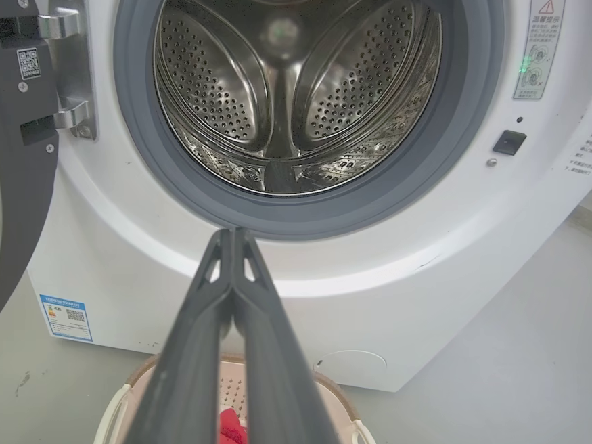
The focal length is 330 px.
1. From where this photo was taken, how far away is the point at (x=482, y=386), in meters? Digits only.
0.720
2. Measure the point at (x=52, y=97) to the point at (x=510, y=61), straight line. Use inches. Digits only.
15.4
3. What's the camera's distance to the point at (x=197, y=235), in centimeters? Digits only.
40.8
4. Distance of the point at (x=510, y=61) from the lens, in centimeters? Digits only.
30.9
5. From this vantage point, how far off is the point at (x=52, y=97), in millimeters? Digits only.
248
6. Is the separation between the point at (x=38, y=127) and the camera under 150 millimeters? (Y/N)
N
